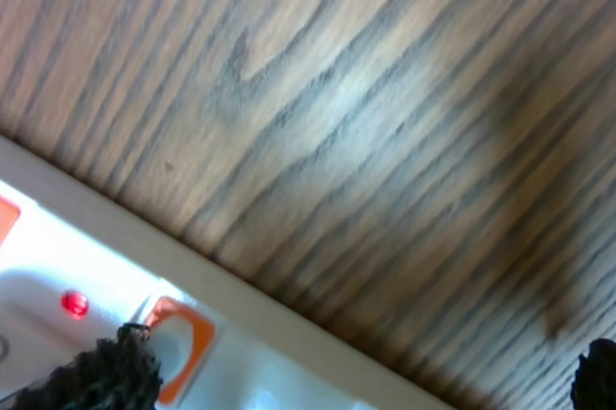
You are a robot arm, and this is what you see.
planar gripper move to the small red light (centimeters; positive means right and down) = -7, -1
